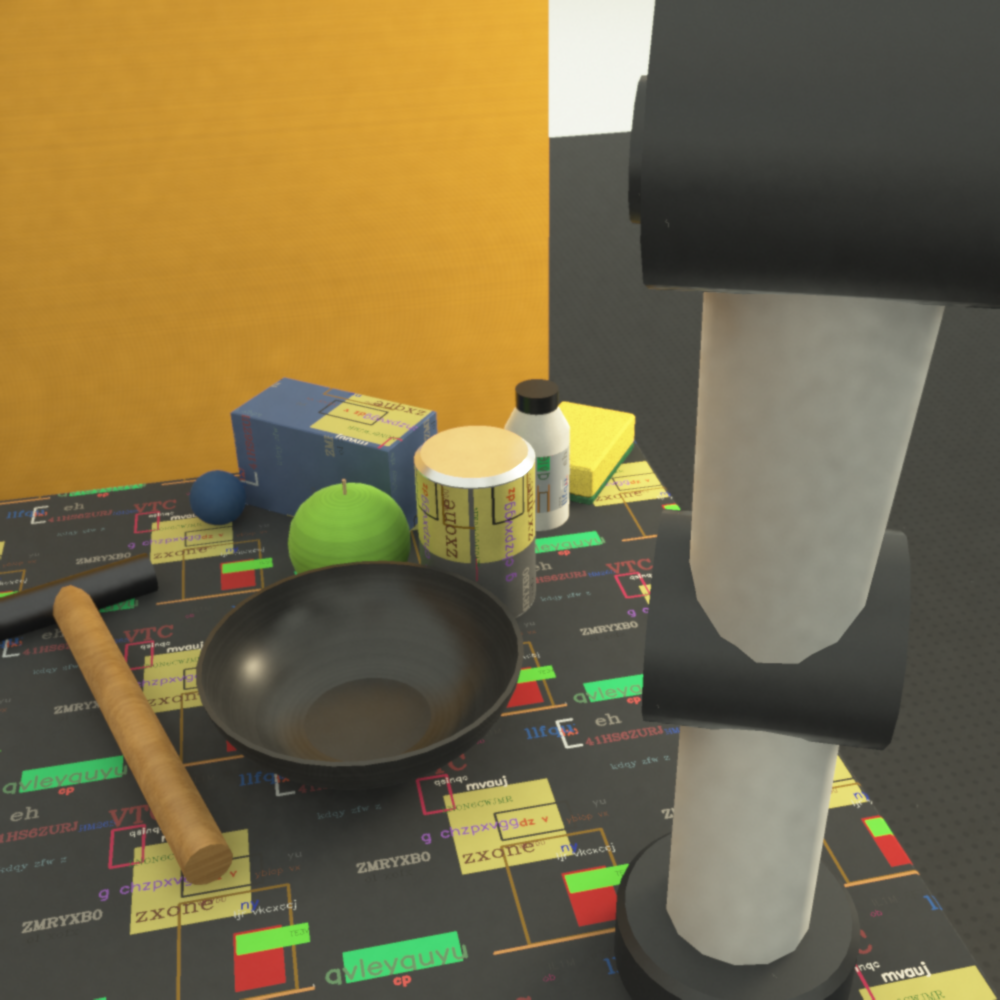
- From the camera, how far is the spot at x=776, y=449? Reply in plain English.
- The camera is separated from the spot at x=776, y=449 by 33.3 centimeters.
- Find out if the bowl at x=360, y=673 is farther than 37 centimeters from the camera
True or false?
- true
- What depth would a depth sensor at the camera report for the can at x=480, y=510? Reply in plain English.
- The distance from the camera to the can at x=480, y=510 is 72.3 centimeters.
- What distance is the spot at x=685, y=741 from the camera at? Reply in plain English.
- The spot at x=685, y=741 sits 48.0 centimeters from the camera.
